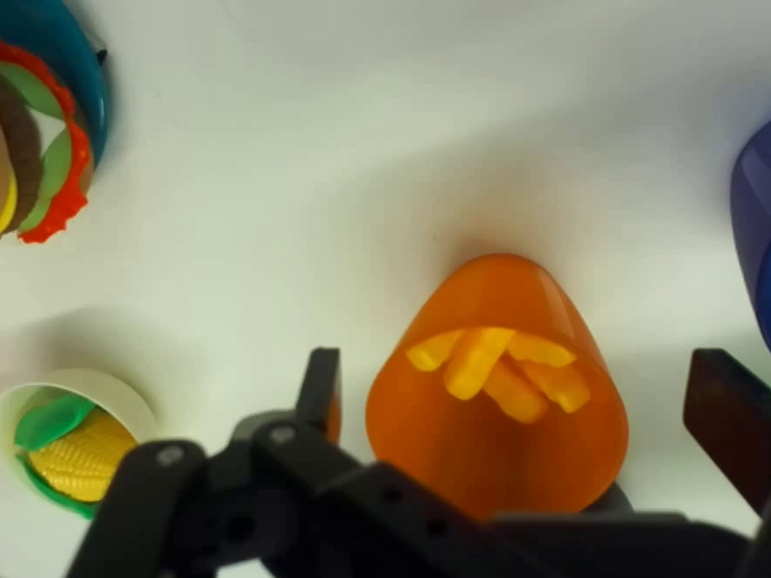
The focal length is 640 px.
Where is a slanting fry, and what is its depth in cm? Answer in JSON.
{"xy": [482, 342], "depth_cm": 23.1}
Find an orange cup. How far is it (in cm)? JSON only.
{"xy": [502, 464], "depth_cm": 23.0}
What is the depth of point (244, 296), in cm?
28.9
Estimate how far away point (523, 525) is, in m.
0.094
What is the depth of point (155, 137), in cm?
26.1
